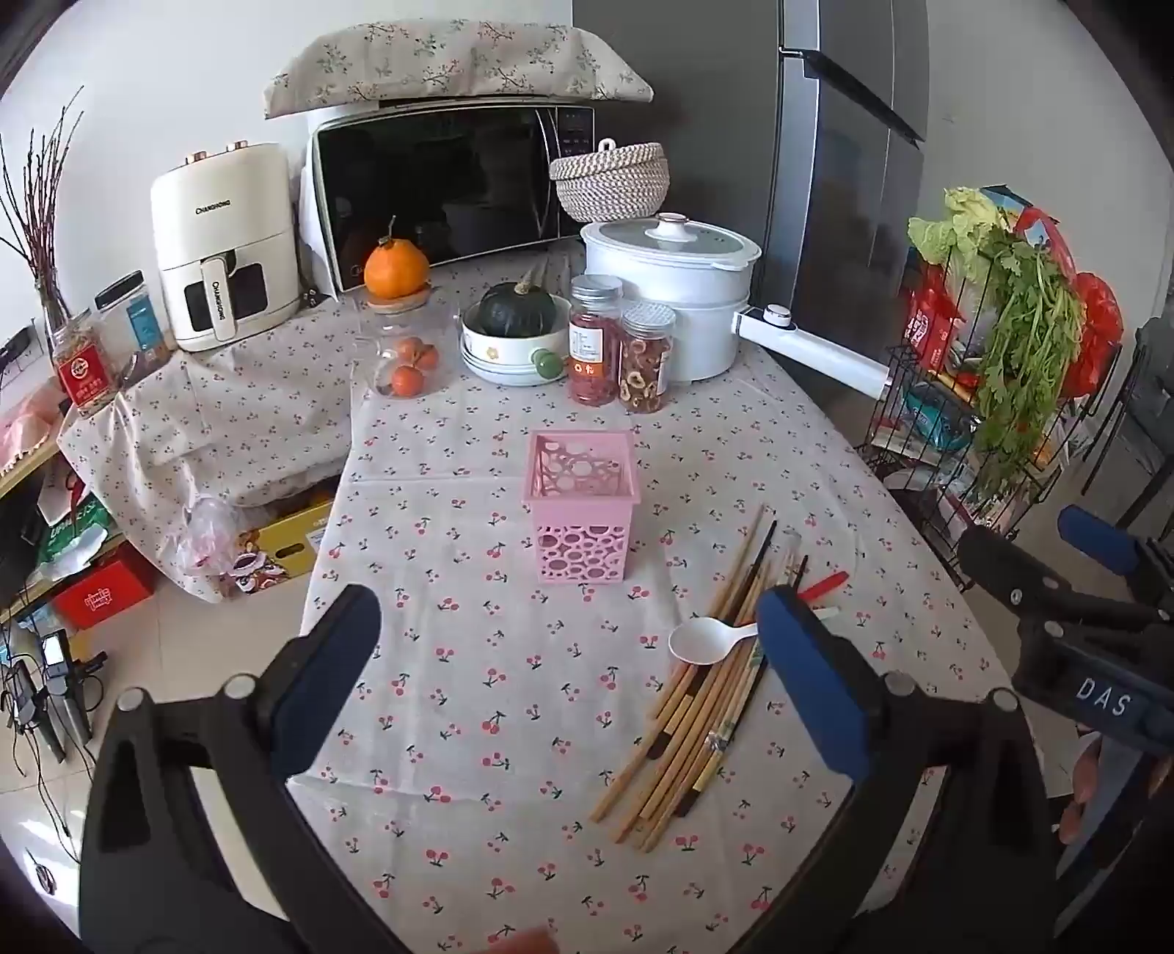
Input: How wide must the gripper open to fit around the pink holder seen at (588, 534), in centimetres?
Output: Approximately 6.9 cm.
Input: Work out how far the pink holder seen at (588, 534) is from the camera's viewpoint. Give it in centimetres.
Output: About 31.8 cm from the camera.
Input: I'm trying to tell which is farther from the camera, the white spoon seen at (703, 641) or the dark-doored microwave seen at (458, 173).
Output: The dark-doored microwave.
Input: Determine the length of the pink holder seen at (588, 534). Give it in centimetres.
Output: Somewhere around 11.7 cm.
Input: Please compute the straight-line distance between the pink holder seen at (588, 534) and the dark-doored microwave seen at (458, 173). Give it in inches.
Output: 21.8 in
